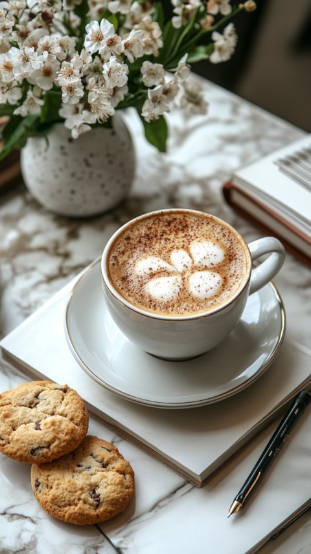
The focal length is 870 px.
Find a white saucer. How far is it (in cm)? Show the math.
Location: (170, 375)
Opposite edges: (69, 344), (273, 357)
Apparent span = √((273 - 69)² + (357 - 344)²) = 204 px
True span ≈ 14.8 cm
Depth = focal length · true span / apparent span = 870 · 14.8 / 204 = 63.1 cm
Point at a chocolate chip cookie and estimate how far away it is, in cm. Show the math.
Location: (84, 483)
Opposite edges: (34, 493), (133, 474)
Apparent span = √((133 - 34)² + (493 - 474)²) = 101 px
True span ≈ 6.6 cm
Depth = focal length · true span / apparent span = 870 · 6.6 / 101 = 56.9 cm
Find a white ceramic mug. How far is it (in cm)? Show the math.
Location: (194, 324)
Opposite edges: (122, 330), (282, 263)
Apparent span = √((282 - 122)² + (330 - 263)²) = 173 px
True span ≈ 11.9 cm
Depth = focal length · true span / apparent span = 870 · 11.9 / 173 = 59.8 cm
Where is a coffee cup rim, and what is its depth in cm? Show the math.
Location: (161, 315)
Opposite edges: (100, 267), (249, 273)
Apparent span = √((249 - 100)² + (273 - 267)²) = 149 px
True span ≈ 10.1 cm
Depth = focal length · true span / apparent span = 870 · 10.1 / 149 = 59.0 cm
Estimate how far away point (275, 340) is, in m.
0.633
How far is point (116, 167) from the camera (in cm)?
75.3
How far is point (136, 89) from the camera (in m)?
0.695
